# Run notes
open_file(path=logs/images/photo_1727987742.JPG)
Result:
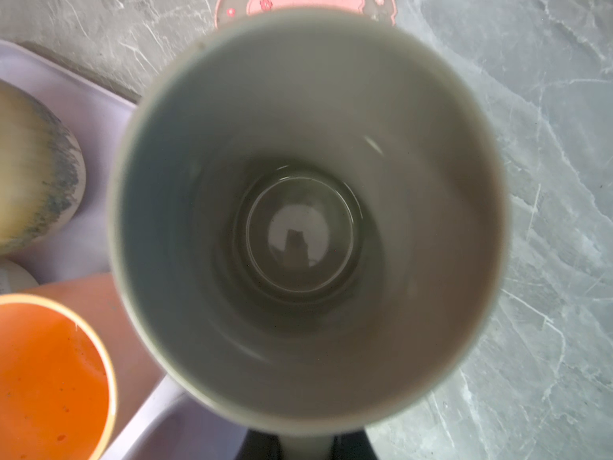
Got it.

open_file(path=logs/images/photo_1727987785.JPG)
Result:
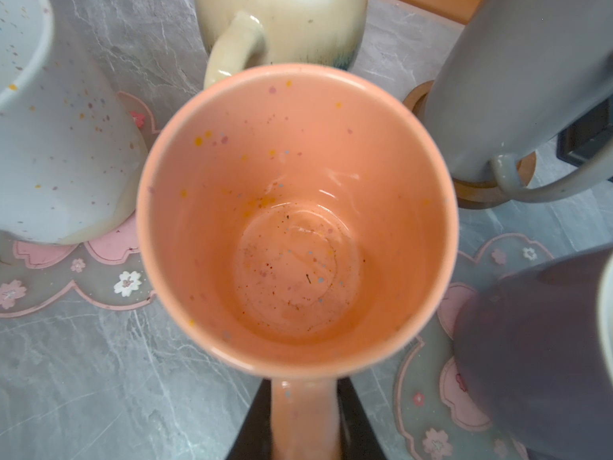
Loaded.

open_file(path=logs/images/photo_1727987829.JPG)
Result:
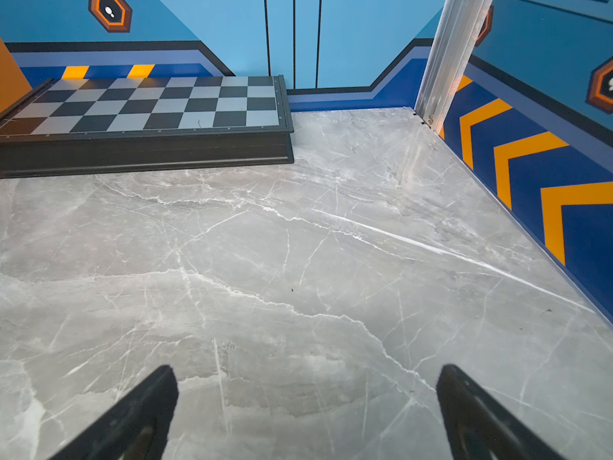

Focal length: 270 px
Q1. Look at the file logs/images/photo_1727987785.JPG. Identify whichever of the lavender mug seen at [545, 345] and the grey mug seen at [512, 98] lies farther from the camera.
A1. The grey mug

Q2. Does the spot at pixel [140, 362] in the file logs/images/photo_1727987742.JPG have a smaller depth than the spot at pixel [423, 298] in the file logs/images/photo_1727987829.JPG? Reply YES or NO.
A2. YES

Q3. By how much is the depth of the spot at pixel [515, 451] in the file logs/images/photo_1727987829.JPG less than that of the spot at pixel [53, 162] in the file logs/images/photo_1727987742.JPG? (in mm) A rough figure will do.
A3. 100 millimeters

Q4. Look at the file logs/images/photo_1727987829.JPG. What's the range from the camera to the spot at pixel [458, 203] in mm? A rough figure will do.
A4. Roughly 276 millimeters

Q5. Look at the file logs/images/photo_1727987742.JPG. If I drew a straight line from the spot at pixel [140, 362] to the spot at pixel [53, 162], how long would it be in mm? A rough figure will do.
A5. Roughly 124 millimeters

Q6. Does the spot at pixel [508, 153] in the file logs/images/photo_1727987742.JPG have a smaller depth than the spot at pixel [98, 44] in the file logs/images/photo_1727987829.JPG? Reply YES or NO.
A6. YES

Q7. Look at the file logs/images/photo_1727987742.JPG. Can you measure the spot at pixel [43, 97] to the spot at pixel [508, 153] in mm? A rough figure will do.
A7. Roughly 396 millimeters

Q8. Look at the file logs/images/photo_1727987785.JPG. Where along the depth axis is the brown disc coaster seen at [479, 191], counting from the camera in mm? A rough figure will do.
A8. Roughly 190 millimeters

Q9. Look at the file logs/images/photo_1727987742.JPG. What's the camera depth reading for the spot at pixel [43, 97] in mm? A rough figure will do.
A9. Roughly 210 millimeters

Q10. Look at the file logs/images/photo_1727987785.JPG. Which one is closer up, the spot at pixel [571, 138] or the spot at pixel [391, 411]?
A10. The spot at pixel [391, 411]

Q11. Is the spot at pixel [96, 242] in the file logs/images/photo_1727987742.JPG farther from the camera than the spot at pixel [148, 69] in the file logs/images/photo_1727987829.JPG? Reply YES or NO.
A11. NO

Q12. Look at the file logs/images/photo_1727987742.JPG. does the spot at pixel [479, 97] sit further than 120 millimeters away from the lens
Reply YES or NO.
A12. YES

